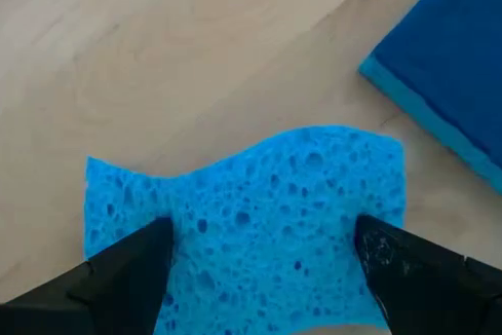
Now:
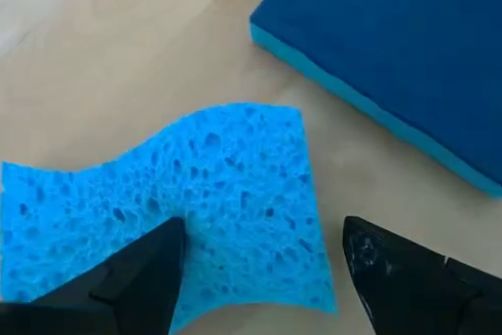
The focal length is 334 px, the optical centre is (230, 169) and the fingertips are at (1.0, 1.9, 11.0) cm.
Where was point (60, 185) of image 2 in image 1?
[148, 189]
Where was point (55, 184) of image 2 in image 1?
[144, 187]
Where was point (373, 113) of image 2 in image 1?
[474, 161]
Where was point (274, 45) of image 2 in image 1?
[389, 81]
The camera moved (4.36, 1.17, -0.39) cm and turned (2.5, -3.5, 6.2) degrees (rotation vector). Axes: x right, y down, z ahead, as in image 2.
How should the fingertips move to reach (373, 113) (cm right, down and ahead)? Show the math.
In image 1: (474, 161)
Lens distortion: small
With the camera's turn undone = (474, 161) rotated by (-2.5, 3.5, -6.2) degrees = (505, 147)
Disparity in x = 505 - 373 = 132 px
Pixels from centre = 505 - 230 = 275 px
Depth = (focal length * move right - pixels from centre * move ahead) / disparity = (334 * 4.36 - 275 * (-0.39)) / 132 = (1456.24 - (-107.25)) / 132 = 1563.49 / 132 = 11.8 cm
Right of the camera = (x - centre x) * depth / focal length = (373 - 230) * 11.8 / 334 = 5.1 cm
Down from the camera = (y - centre y) * depth / focal length = (113 - 169) * 11.8 / 334 = -2.0 cm
Offset = (right, down, depth) - fingertips = (5.1, -2.0, 11.8) - (1.0, 1.9, 11.0) = (4.1, -3.9, 0.8) cm
Between the fingers? no
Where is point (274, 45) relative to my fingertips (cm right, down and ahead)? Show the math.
In image 1: (389, 81)
Lens distortion: small
With the camera's turn undone = (389, 81) rotated by (-2.5, 3.5, -6.2) degrees = (403, 76)
Disparity in x = 403 - 274 = 129 px
Pixels from centre = 403 - 230 = 173 px
Depth = (focal length * move right - pixels from centre * move ahead) / disparity = (334 * 4.36 - 173 * (-0.39)) / 129 = (1456.24 - (-67.47)) / 129 = 1523.71 / 129 = 11.8 cm
Right of the camera = (x - centre x) * depth / focal length = (274 - 230) * 11.8 / 334 = 1.6 cm
Down from the camera = (y - centre y) * depth / focal length = (45 - 169) * 11.8 / 334 = -4.4 cm
Offset = (right, down, depth) - fingertips = (1.6, -4.4, 11.8) - (1.0, 1.9, 11.0) = (0.6, -6.3, 0.8) cm
Between the fingers? no
